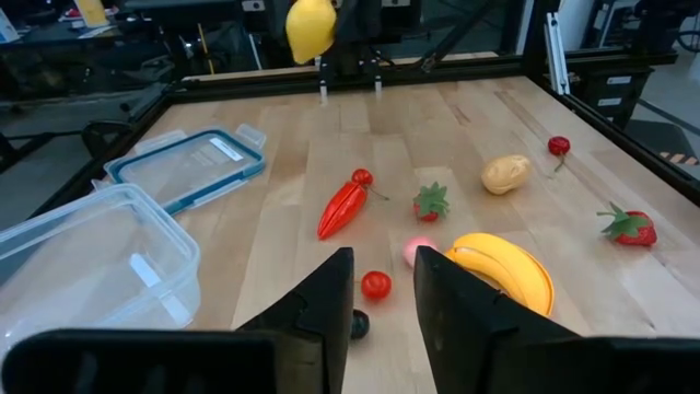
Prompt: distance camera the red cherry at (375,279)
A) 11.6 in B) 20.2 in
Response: A)

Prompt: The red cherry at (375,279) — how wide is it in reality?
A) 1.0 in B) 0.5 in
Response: A)

